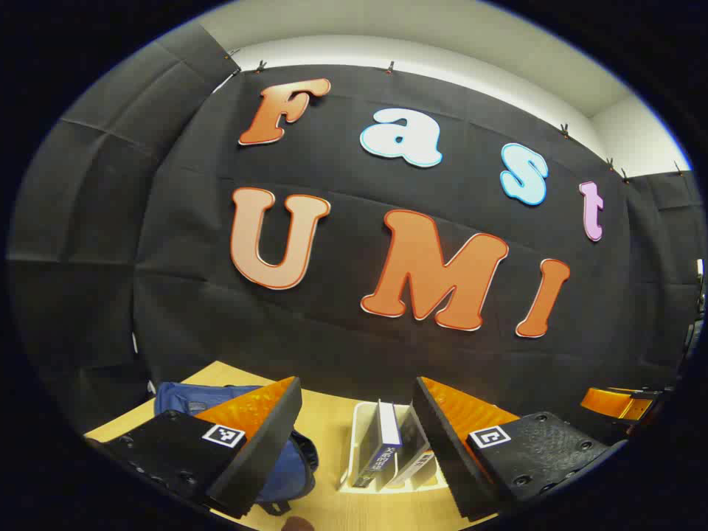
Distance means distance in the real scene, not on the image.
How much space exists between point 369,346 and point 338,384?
20.9 cm

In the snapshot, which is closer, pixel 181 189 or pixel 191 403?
pixel 191 403

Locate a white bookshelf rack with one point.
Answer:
[358, 443]

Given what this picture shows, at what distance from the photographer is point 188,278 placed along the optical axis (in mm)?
655

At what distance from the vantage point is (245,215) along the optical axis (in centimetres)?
66.9

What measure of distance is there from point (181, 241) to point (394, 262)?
2.257ft

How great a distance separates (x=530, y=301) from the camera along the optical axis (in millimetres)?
644

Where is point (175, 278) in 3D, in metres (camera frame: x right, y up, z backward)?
(-0.599, -0.045, -0.625)

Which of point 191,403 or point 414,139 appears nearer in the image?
point 191,403

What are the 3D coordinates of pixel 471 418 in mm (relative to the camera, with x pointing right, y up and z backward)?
(54, -79, -76)

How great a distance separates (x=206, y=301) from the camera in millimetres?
688

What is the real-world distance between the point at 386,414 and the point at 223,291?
2.087 feet

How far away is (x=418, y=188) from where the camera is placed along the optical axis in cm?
63.3

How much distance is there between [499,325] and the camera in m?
0.65

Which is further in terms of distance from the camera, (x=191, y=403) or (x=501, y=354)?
(x=501, y=354)

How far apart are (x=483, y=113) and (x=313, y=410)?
134.0 centimetres

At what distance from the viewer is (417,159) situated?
2.063 feet

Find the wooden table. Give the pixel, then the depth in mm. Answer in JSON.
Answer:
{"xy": [327, 425], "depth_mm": 554}

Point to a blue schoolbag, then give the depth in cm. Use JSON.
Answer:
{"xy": [198, 399], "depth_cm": 40.4}

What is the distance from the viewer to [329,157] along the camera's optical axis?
25.36 inches
